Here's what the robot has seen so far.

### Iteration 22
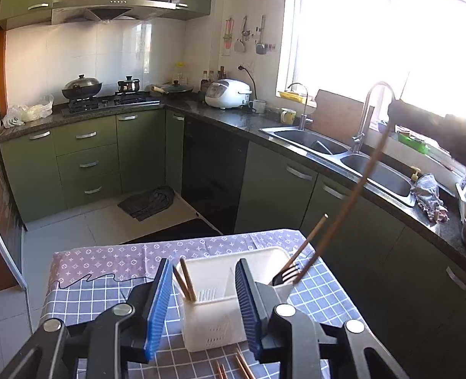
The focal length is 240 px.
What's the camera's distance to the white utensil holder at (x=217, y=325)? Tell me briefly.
Close to 25 centimeters.

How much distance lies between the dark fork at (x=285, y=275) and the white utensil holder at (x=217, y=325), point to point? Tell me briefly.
Approximately 11 centimeters.

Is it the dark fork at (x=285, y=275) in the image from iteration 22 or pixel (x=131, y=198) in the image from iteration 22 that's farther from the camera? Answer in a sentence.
The more distant is pixel (x=131, y=198) in the image from iteration 22.


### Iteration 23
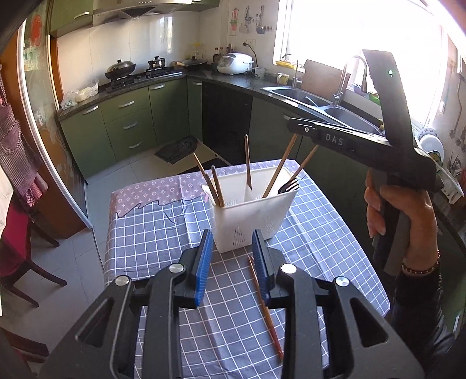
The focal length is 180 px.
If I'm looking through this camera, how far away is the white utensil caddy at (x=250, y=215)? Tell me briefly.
Maybe 28 centimeters.

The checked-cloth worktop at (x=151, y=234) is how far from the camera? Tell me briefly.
37 centimeters.

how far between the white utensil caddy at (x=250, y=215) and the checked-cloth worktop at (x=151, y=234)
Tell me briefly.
About 24 centimeters.


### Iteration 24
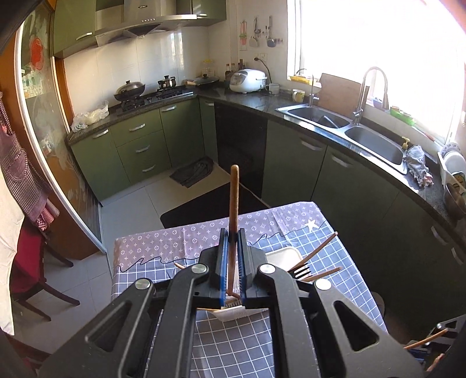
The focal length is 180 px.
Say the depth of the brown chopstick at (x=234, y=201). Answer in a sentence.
It's 11 centimeters away.

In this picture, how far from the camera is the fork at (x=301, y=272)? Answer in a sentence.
Its depth is about 22 centimeters.

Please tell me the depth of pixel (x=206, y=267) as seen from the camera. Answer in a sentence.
The depth is 8 centimeters.

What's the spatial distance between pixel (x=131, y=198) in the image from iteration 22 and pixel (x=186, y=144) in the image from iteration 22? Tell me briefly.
Around 70 centimeters, point to point.

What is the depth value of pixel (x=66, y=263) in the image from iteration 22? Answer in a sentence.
It's about 39 centimeters away.

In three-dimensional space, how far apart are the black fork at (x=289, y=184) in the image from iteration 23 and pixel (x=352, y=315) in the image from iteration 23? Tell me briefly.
About 26 centimeters, straight-line.

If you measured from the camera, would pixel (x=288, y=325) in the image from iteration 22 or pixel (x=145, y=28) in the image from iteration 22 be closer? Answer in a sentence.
The closer one is pixel (x=288, y=325) in the image from iteration 22.

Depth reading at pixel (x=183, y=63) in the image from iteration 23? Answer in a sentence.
That's 142 centimeters.

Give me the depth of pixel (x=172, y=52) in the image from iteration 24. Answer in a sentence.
It's about 150 centimeters away.

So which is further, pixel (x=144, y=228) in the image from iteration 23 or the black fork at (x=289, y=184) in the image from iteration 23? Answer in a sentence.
Pixel (x=144, y=228) in the image from iteration 23 is more distant.

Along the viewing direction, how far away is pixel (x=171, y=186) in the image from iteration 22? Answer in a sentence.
I'd say 197 centimeters.

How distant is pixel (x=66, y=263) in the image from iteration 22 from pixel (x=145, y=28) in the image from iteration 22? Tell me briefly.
Roughly 217 centimeters in a straight line.

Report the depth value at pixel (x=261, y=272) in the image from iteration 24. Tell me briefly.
Estimated at 8 centimeters.

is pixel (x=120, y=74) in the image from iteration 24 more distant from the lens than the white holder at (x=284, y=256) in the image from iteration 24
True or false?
true

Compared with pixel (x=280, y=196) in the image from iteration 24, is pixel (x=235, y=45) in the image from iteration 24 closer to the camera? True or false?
false

